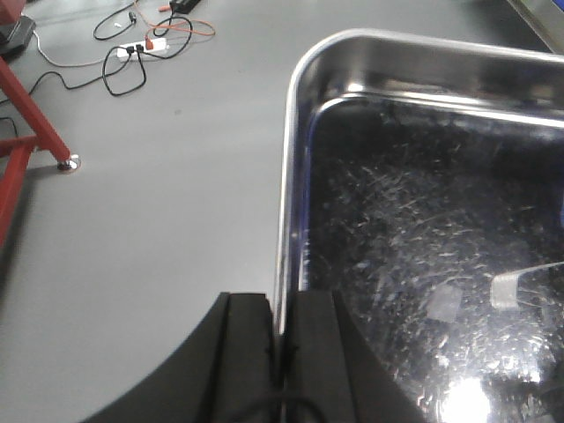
Question: Tell me how far into the scene point (119, 298) sits, measured from the camera. Measure in metres.
Answer: ~1.49 m

Question: Depth ordering question: point (525, 315) in front of point (175, 86) relative to the camera?
Answer: yes

Question: Which is further off, point (532, 263) or point (232, 66)?
Answer: point (232, 66)

Question: Which sits closer to the camera, point (69, 63) or point (478, 55), in this frame?
Answer: point (478, 55)

Question: If you measured straight from point (532, 263) to point (478, 55) with a ruler, what would you get, in metres?
Answer: ~0.10 m

Question: Give an estimate of the distance between point (175, 86) and point (119, 298). Measure in metres.
Answer: ~0.87 m

